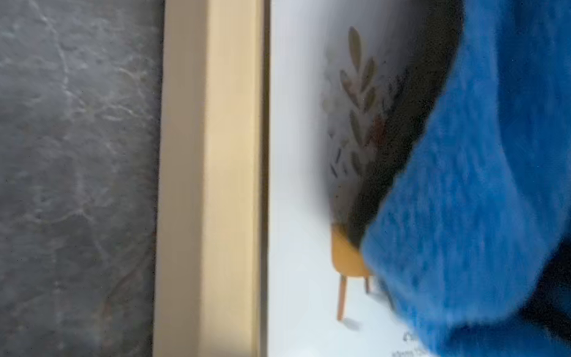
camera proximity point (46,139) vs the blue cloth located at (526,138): Point (46,139)
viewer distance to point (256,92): 9.6 centimetres
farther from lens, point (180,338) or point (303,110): Point (303,110)
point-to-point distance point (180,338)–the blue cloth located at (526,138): 9.0 centimetres
